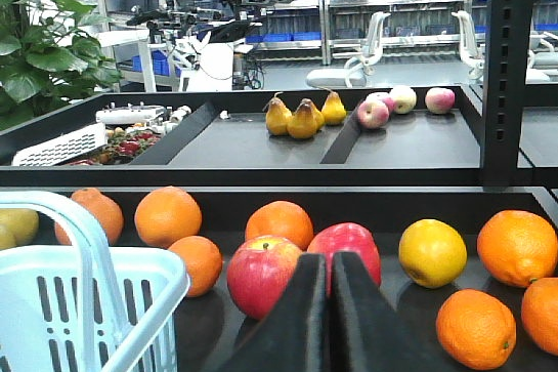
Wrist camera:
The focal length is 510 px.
The lateral offset of the dark red apple near (262, 265) from the gripper fingertips is 6.6 centimetres left.
The dark red apple near (262, 265) lies ahead of the gripper tips, along the gripper axis, by 37.7 centimetres.
The separation between the fingertips and the basket near (94, 364) measures 26.1 centimetres.
